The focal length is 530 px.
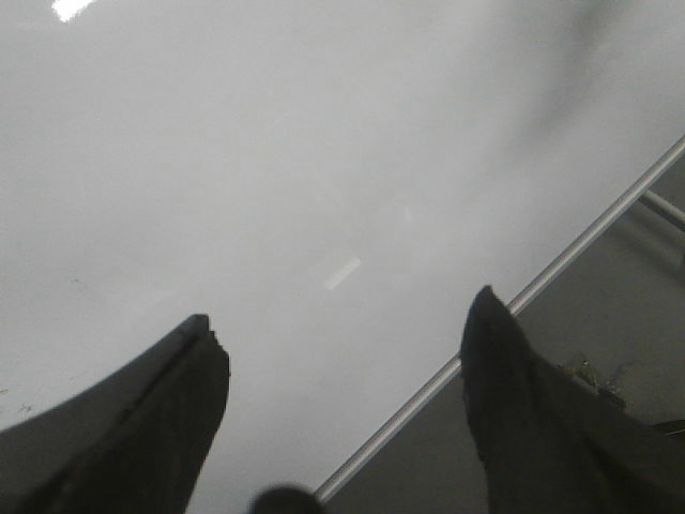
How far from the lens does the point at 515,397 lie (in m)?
0.091

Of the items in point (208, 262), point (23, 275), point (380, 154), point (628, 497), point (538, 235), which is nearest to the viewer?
point (628, 497)

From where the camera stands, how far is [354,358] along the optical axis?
39.6 centimetres

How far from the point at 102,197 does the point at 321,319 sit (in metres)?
0.167

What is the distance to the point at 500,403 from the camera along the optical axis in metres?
0.096

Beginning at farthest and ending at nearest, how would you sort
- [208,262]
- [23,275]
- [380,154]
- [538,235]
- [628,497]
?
[538,235], [380,154], [208,262], [23,275], [628,497]

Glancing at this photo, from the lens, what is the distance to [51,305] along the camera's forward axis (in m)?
0.294

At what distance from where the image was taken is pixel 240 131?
0.315 meters

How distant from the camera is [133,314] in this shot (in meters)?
0.318

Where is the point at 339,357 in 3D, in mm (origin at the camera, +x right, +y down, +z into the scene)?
(-2, 90, 391)

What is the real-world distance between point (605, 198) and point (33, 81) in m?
0.446

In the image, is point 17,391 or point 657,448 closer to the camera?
point 657,448

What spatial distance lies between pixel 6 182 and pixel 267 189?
5.41 inches

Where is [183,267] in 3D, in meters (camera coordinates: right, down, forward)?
(-0.098, 0.019, 0.324)

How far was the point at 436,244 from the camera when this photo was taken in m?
0.404

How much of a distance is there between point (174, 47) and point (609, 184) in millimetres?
384

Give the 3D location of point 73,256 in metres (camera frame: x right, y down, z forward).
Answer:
(-0.148, 0.011, 0.292)

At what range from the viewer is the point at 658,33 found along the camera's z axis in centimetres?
44.7

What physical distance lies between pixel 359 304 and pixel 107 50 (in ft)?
0.749

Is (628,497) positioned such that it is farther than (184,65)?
No

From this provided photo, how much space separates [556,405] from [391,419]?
1.205 feet

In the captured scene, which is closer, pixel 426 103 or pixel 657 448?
pixel 657 448

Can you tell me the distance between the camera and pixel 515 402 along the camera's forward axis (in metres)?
0.091
